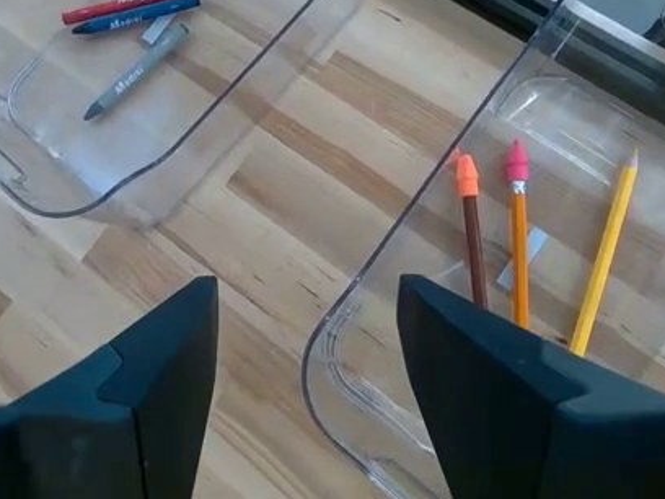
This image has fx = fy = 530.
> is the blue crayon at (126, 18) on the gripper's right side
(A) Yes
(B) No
(B)
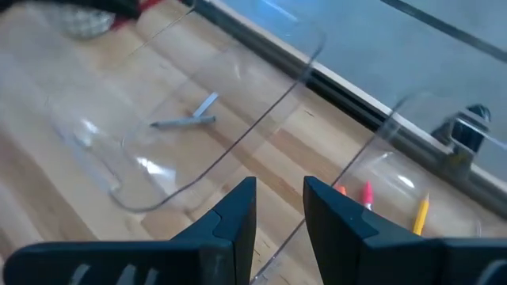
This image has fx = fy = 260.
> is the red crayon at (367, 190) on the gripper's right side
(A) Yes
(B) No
(A)
